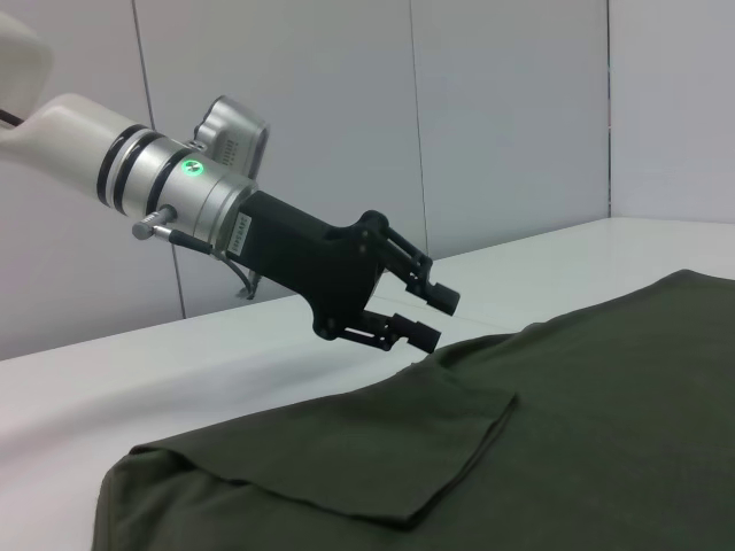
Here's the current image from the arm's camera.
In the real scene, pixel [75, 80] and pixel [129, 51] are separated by 7 cm, point to point.
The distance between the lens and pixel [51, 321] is 82 cm.
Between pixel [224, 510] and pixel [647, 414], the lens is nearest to pixel [224, 510].
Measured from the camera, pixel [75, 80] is 80 cm away.
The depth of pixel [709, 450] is 40 cm.
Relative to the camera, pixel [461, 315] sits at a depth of 75 cm.
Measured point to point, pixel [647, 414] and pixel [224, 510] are 27 cm apart.
